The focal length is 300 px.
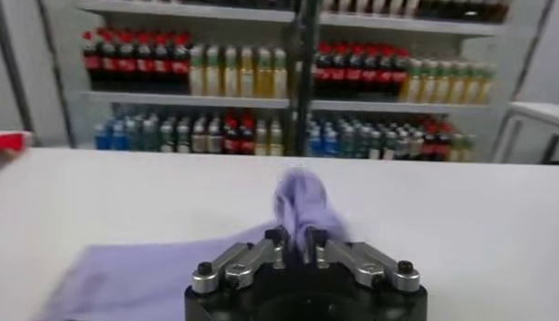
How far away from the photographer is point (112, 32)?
1303 mm

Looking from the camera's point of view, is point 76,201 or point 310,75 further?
point 310,75

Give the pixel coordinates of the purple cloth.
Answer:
[304,199]

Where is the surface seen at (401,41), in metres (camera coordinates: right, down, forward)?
(0.666, -0.645, 1.652)

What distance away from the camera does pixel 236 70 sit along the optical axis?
132.0 centimetres

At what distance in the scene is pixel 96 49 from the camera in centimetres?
123.2

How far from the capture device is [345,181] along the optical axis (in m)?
0.552

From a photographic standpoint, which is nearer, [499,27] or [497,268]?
[497,268]

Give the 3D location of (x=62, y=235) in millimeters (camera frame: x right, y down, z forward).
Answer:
(-276, 96, 379)

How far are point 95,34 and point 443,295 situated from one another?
1497mm

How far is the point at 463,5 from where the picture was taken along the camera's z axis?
4.347ft

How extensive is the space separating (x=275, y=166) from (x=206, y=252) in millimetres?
257

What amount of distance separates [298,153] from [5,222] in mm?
1104

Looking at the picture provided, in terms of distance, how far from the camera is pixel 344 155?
1.507 m

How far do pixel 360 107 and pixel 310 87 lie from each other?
0.932 ft

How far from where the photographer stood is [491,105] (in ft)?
4.879

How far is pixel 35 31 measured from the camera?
1.744 meters

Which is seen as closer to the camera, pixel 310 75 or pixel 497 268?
pixel 497 268
